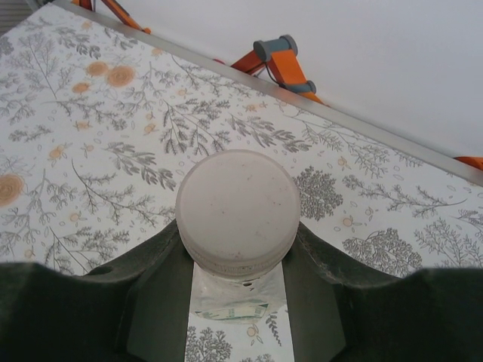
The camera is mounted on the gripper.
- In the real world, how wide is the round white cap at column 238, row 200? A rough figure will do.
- I'd put it at 4 cm.
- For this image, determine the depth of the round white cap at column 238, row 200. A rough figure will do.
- Maybe 10 cm.
